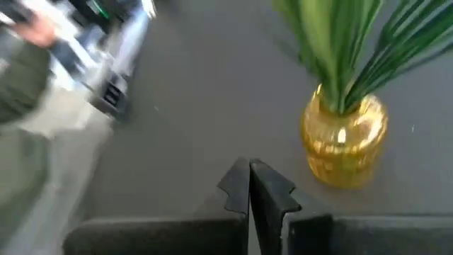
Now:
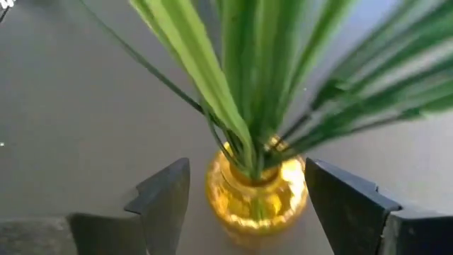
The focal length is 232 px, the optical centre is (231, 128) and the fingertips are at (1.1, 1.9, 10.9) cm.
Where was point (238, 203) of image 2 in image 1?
[324, 132]
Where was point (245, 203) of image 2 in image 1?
[330, 132]
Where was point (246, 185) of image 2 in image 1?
[331, 117]
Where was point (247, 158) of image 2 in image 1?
[333, 92]
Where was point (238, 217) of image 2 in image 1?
[323, 143]
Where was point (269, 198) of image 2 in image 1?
[350, 127]
